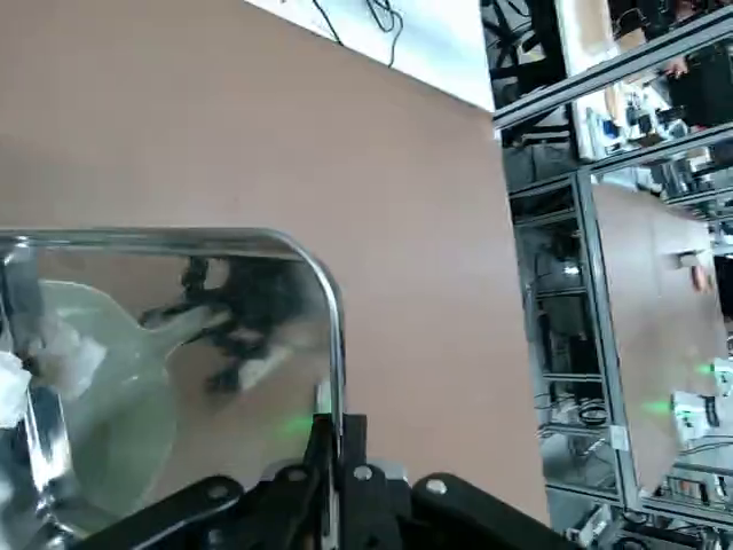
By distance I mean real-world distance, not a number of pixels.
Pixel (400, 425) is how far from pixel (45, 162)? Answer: 23.5 inches
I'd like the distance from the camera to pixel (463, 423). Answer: 33.6 inches
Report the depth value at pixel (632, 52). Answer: 34.2 inches
